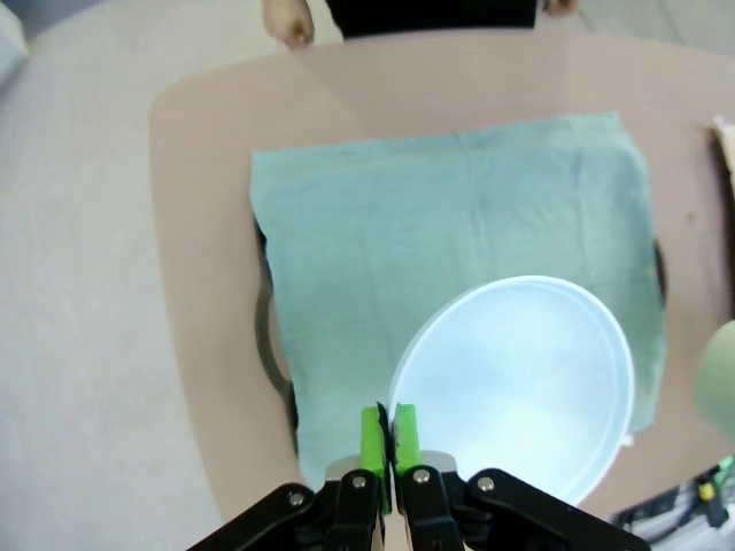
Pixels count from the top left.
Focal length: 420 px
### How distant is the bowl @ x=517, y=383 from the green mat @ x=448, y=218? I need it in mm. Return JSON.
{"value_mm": 253}

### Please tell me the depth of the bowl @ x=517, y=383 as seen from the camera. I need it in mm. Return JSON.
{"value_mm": 171}

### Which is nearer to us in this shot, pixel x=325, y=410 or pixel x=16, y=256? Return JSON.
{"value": "pixel x=325, y=410"}

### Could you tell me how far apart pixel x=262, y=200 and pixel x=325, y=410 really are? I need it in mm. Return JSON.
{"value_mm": 213}

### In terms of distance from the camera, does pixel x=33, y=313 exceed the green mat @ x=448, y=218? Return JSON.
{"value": true}

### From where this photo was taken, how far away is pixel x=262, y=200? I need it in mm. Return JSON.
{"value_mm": 386}

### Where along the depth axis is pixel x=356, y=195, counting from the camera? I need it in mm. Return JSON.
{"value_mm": 392}

